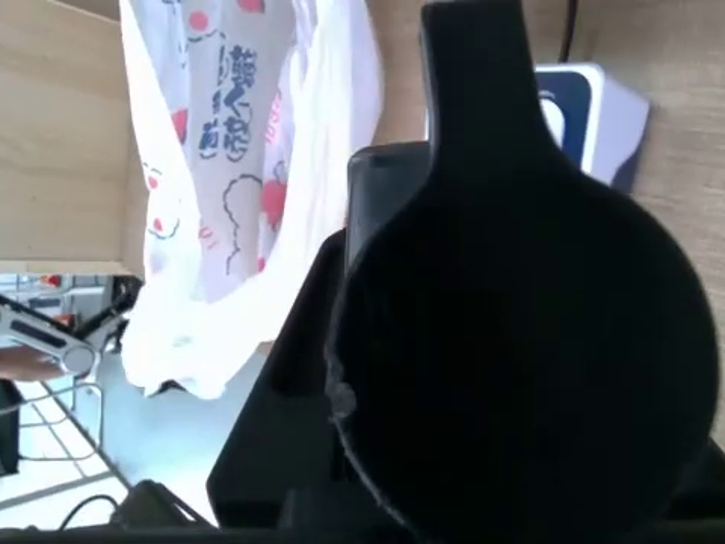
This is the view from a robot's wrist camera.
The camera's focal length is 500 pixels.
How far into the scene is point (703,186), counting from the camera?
It's 227 millimetres away.
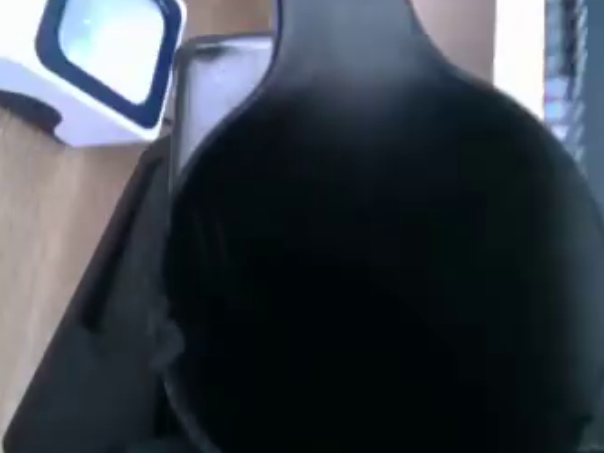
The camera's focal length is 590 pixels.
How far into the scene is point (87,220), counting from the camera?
It's 370 millimetres away.
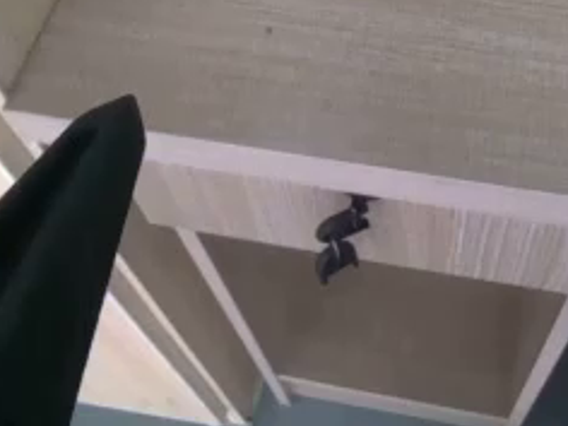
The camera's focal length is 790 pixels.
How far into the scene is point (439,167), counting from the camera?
It's 331 millimetres away.
